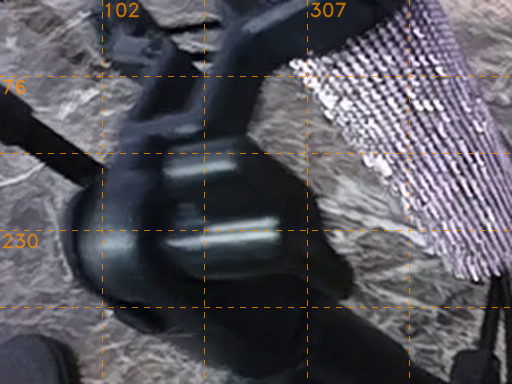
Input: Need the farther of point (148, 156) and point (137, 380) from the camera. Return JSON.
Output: {"value": "point (137, 380)"}
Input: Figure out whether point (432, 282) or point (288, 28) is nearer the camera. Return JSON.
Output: {"value": "point (288, 28)"}
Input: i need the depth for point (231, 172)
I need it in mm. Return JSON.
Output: {"value_mm": 86}
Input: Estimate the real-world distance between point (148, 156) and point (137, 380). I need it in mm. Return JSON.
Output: {"value_mm": 281}
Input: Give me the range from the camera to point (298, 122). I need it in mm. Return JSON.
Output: {"value_mm": 364}
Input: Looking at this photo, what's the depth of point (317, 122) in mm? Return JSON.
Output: {"value_mm": 355}
